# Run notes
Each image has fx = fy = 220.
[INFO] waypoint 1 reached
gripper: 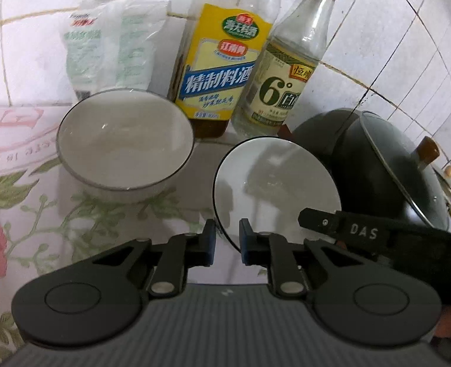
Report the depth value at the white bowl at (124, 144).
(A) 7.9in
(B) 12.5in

A

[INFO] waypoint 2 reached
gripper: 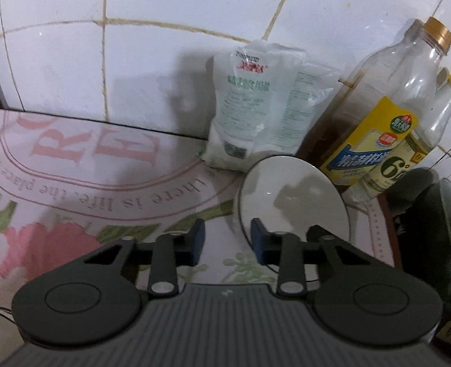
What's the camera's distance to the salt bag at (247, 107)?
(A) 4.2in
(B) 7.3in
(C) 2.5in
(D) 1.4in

B

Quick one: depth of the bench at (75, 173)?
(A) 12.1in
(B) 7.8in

B

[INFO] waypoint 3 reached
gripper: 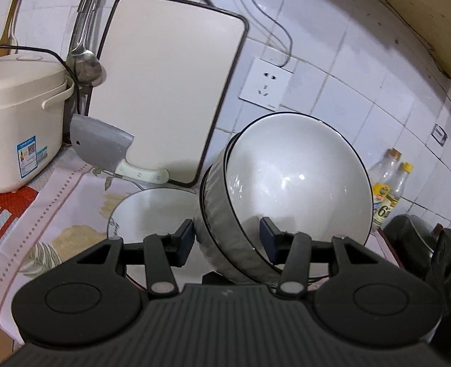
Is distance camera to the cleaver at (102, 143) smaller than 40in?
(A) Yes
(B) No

A

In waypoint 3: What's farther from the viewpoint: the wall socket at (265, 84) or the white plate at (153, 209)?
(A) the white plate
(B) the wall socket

B

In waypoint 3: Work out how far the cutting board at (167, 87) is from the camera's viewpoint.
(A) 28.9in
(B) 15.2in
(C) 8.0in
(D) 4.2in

B

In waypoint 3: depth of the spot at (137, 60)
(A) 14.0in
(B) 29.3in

A

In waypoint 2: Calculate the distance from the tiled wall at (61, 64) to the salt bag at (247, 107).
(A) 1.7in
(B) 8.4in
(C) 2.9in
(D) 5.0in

B

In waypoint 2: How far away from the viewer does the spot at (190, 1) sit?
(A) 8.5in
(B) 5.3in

B

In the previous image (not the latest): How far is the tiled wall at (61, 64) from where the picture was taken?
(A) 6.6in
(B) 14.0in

A

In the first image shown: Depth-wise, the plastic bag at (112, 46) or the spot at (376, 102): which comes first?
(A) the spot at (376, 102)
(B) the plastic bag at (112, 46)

B

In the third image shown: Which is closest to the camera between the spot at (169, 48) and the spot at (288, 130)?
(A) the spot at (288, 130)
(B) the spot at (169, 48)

A

